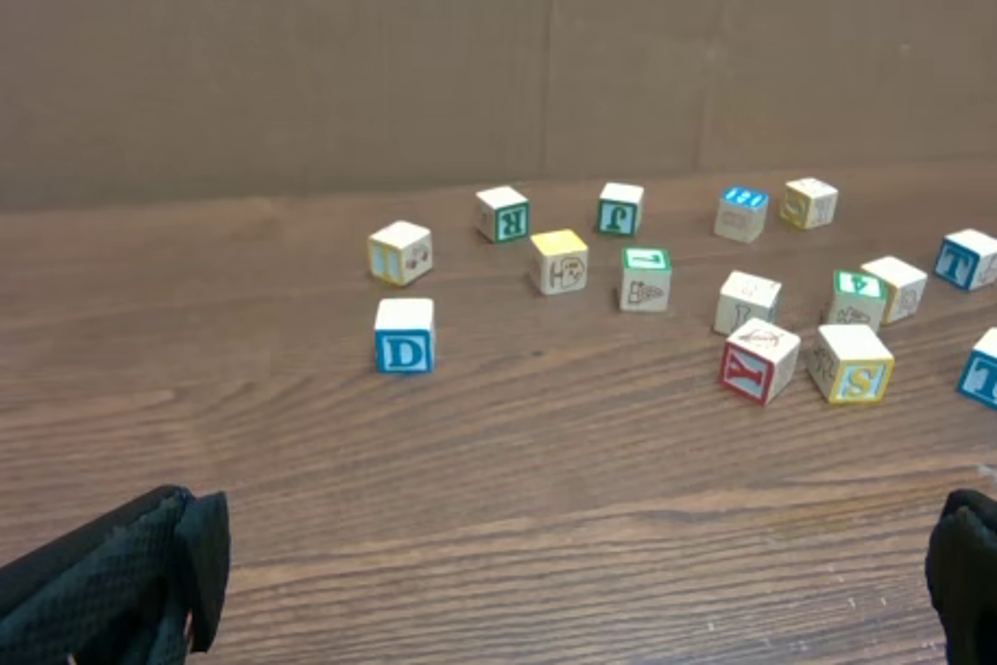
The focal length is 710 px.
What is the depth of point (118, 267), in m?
0.480
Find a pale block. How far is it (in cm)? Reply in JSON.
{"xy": [751, 295], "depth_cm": 41.6}
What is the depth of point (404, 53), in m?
0.562
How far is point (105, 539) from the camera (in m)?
0.079
